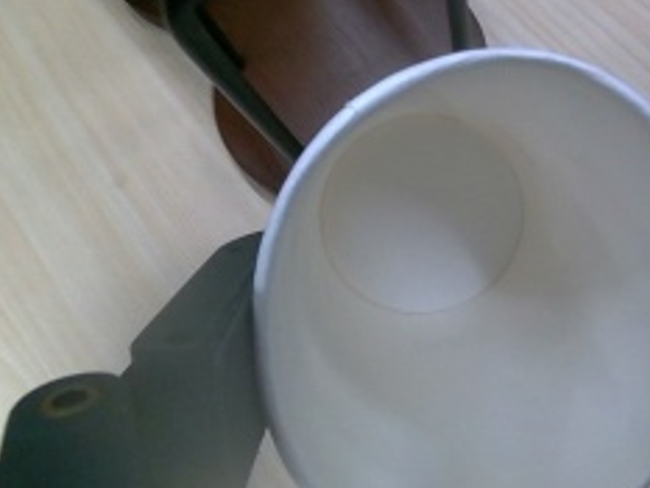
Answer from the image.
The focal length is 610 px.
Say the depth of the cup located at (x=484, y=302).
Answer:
147 mm
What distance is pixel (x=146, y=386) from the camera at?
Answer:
71 mm
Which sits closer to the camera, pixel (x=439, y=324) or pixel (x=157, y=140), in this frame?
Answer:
Pixel (x=439, y=324)
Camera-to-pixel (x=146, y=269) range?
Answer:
244 mm
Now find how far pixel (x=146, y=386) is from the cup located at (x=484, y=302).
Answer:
96 mm
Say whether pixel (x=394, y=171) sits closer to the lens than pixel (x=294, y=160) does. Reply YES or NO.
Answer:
YES
